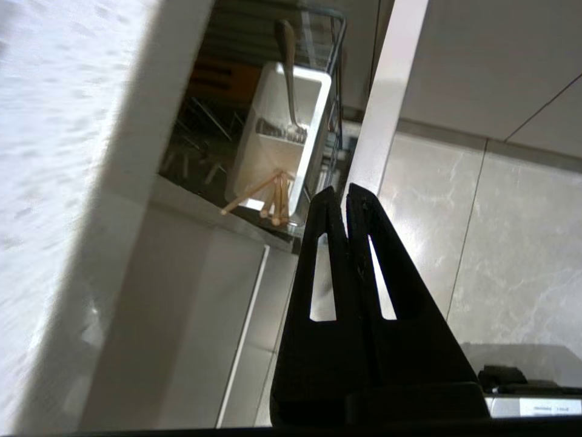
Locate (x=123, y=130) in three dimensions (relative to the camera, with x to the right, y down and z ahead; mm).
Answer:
(-66, -34, 162)

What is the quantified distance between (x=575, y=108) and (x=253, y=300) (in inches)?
24.78

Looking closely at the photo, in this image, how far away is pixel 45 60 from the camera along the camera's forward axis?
0.165 meters

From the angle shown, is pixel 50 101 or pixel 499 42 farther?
pixel 499 42

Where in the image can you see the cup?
[281,131]

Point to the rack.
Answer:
(334,66)

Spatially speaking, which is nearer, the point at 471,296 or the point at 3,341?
the point at 3,341

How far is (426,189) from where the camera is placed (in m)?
0.955

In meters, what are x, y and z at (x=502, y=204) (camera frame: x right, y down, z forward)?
(0.503, -0.032, 0.919)

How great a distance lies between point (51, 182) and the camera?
0.521 ft

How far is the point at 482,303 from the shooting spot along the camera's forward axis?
93.0cm

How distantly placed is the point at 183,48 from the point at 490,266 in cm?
92.5

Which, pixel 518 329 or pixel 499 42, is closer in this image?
pixel 499 42

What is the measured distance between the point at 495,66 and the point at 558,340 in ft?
2.183

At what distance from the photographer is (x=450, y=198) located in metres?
0.943

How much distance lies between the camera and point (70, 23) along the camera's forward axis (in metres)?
0.164

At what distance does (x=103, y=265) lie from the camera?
0.560ft

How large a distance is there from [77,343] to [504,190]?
965mm

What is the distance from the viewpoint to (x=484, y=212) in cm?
92.8
